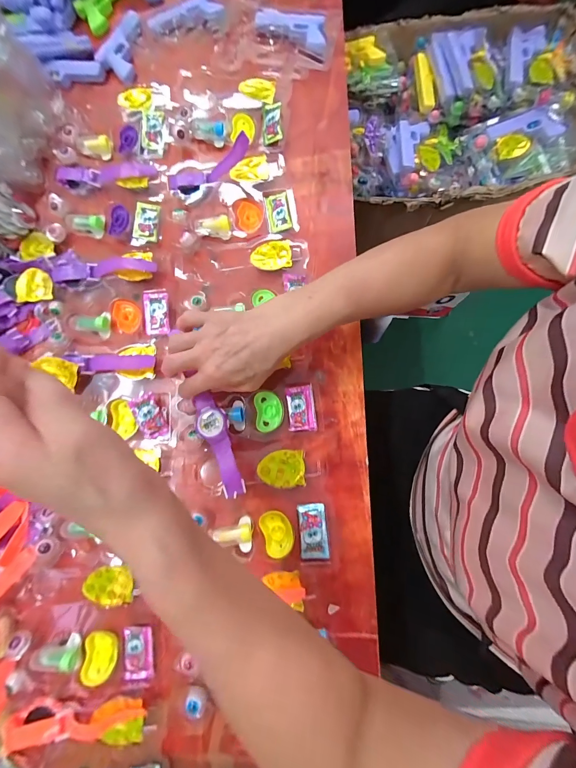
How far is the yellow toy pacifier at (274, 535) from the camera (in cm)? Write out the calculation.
Edge pixels: (270, 510), (285, 557)
True size ~ 5.4 cm
Size in pixels = sqrt((285 - 270)**2 + (557 - 510)**2) = 49 px
Focal length ~ 310 px
Depth = focal length * true size / size in pixels = 310 * 5.4 / 49 = 34.2 cm
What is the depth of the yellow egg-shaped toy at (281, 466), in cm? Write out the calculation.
Edge pixels: (256, 469), (305, 469)
True size ~ 5.6 cm
Size in pixels = 305 - 256 = 49 px
Depth = focal length * true size / size in pixels = 310 * 5.6 / 49 = 35.4 cm
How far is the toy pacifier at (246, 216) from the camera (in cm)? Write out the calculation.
Edge pixels: (247, 198), (248, 234)
True size ~ 4.8 cm
Size in pixels = sqrt((248 - 247)**2 + (234 - 198)**2) = 36 px
Depth = focal length * true size / size in pixels = 310 * 4.8 / 36 = 41.3 cm
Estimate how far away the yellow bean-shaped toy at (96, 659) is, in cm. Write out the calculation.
Edge pixels: (102, 630), (93, 688)
True size ~ 6.2 cm
Size in pixels = sqrt((102 - 93)**2 + (688 - 630)**2) = 59 px
Depth = focal length * true size / size in pixels = 310 * 6.2 / 59 = 32.6 cm
